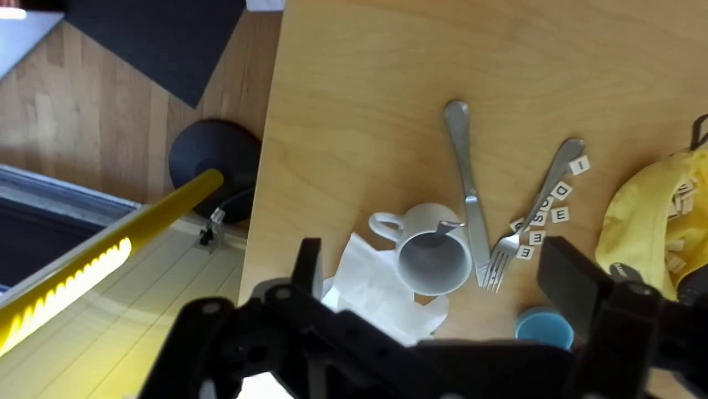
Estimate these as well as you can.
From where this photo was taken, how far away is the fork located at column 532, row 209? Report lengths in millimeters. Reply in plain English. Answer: 494 millimetres from the camera.
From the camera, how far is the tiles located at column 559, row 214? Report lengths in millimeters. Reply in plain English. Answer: 497 millimetres.
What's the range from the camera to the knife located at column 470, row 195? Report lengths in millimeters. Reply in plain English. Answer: I'd say 501 millimetres.
